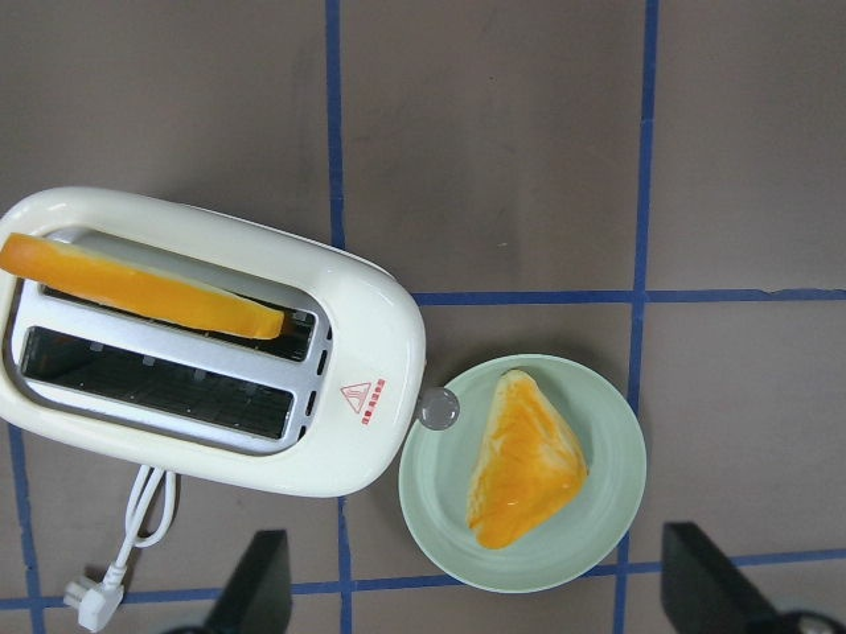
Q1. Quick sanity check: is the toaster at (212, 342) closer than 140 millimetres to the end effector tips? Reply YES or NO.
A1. NO

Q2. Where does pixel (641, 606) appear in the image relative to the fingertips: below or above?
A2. below

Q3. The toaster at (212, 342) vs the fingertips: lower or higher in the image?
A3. higher

